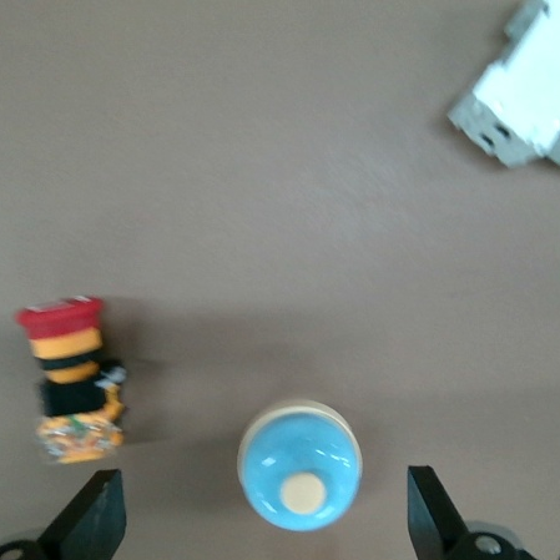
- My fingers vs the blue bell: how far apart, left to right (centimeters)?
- right 1.2 cm
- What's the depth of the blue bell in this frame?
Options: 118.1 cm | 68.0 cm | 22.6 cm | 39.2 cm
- 22.6 cm
